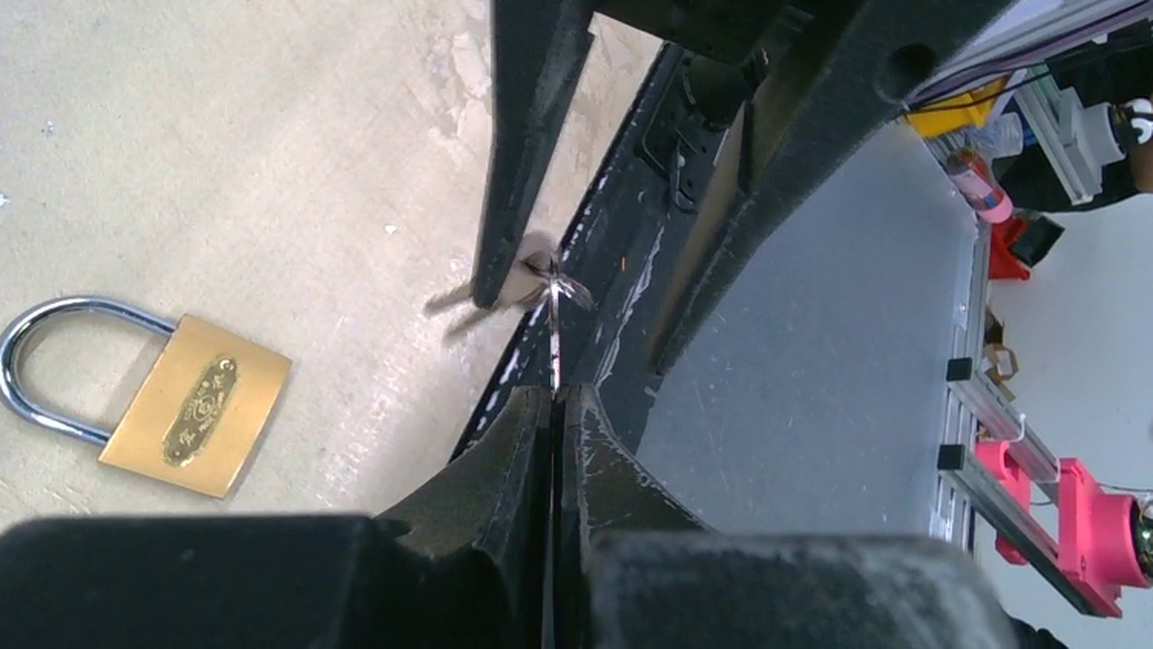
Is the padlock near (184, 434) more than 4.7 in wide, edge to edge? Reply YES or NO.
NO
